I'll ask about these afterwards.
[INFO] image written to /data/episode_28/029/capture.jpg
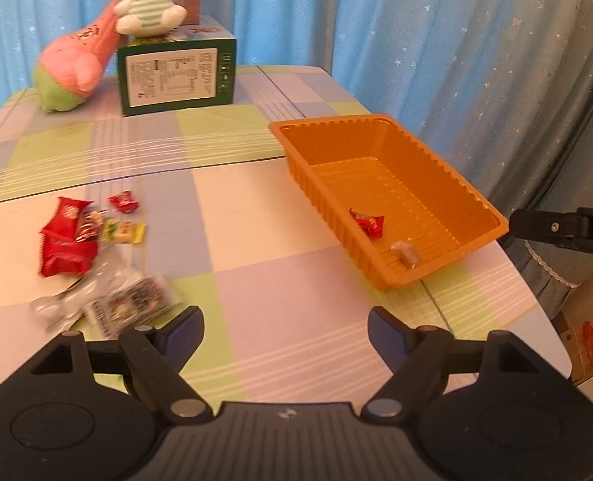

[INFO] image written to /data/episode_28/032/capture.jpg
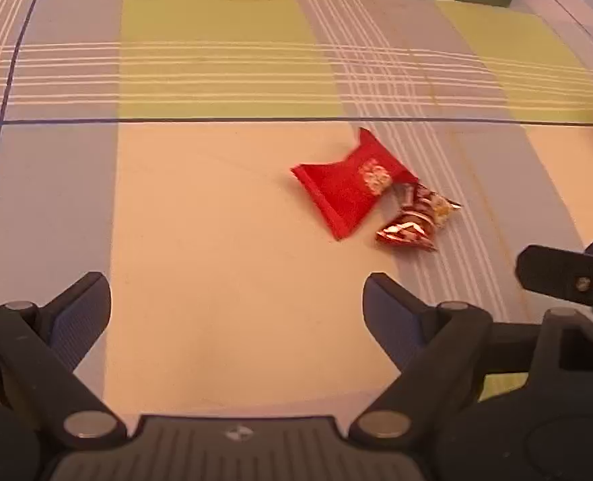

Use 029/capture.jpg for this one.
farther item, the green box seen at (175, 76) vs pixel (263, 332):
green box seen at (175, 76)
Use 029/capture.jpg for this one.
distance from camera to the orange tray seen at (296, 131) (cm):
42.9
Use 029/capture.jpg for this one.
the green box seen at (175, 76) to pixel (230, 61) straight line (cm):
9.5
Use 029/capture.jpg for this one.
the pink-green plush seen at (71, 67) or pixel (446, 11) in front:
pink-green plush seen at (71, 67)
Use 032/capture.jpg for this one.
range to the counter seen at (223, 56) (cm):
32.9
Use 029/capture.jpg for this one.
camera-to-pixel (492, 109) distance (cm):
93.4
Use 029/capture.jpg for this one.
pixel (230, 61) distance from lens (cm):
50.2
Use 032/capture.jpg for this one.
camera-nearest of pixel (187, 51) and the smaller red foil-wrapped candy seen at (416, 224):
smaller red foil-wrapped candy seen at (416, 224)
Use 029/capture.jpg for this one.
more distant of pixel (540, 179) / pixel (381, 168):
pixel (540, 179)
